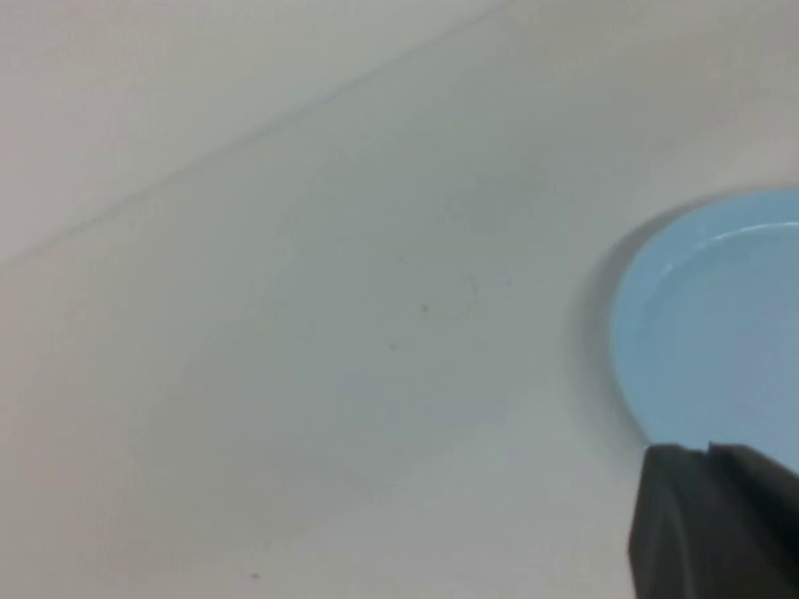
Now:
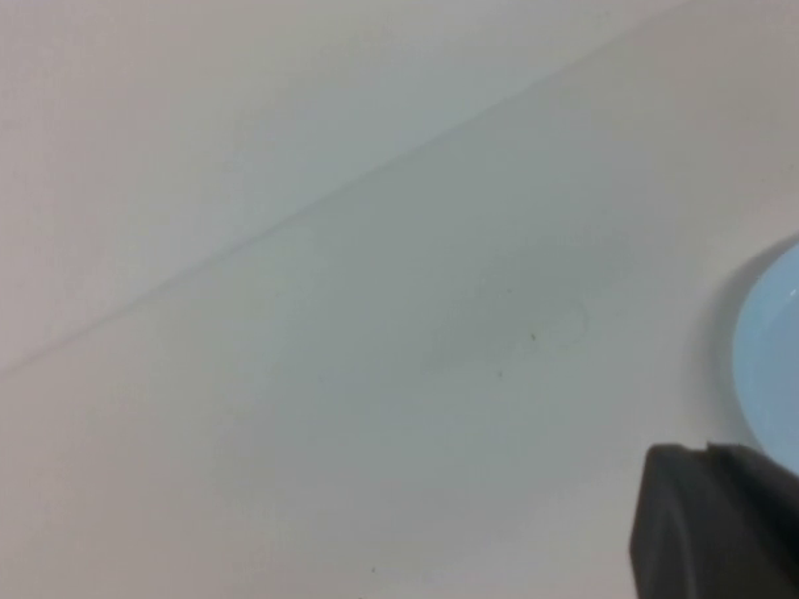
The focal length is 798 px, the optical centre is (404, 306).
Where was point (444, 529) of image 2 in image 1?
[333, 511]
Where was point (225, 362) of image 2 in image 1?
[102, 339]
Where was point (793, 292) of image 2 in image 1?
[668, 269]
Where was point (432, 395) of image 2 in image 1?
[321, 373]
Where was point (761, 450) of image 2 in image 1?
[636, 424]
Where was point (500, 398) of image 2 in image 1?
[390, 375]
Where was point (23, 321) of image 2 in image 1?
out of view
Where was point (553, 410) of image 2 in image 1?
[441, 387]
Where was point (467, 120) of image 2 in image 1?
[356, 82]
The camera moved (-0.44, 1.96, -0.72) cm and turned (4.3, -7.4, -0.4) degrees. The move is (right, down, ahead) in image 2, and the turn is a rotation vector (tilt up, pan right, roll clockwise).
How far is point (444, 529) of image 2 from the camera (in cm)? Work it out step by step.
In image 1: (333, 511)
Lens distortion: small
With the camera's turn undone = (333, 511) rotated by (-4.3, 7.4, 0.4) degrees = (434, 575)
Disparity in y = 575 − 529 = 46 px
Pixels from centre = 575 − 306 = 269 px
Depth = (focal length × move down − pixels from centre × move ahead) ÷ disparity = (798 × 1.96 − 269 × (-0.72)) ÷ 46 = (1564.08 − (-193.68)) ÷ 46 = 1757.76 ÷ 46 = 38.2 cm
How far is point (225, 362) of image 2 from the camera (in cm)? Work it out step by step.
In image 1: (102, 339)
Lens distortion: small
With the camera's turn undone = (102, 339) rotated by (-4.3, 7.4, 0.4) degrees = (213, 395)
Disparity in y = 395 − 362 = 33 px
Pixels from centre = 395 − 306 = 89 px
Depth = (focal length × move down − pixels from centre × move ahead) ÷ disparity = (798 × 1.96 − 89 × (-0.72)) ÷ 33 = (1564.08 − (-64.08)) ÷ 33 = 1628.16 ÷ 33 = 49.3 cm
